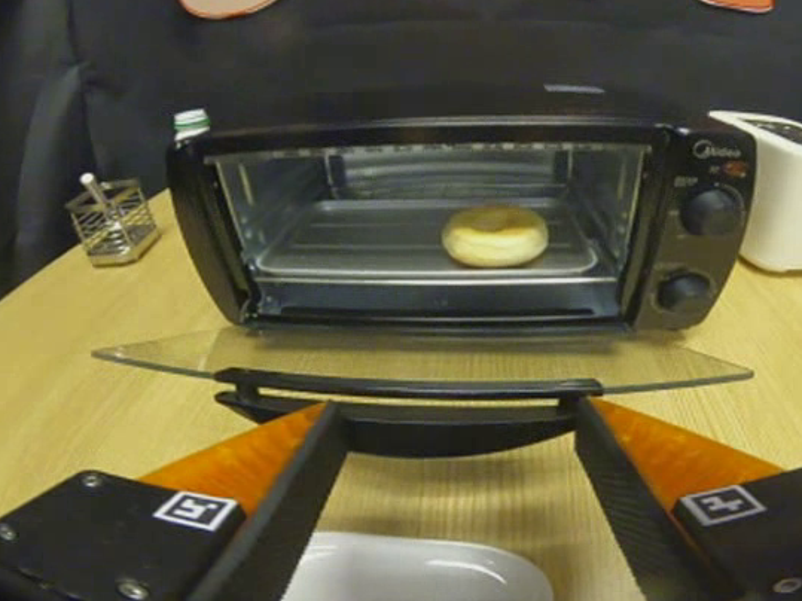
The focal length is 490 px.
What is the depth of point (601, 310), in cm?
37.6
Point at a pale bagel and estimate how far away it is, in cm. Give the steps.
Location: (497, 232)
Endpoints: (442, 235), (548, 235)
Size in the image = 548 − 442 = 106 px
True size ≈ 8.3 cm
Distance from the camera = focal length × true size ÷ size in the image = 490 × 8.3 ÷ 106 = 38.4 cm
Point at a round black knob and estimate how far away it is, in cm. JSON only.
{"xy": [709, 213], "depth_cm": 29.1}
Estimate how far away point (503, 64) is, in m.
0.805
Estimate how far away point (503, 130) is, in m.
0.301
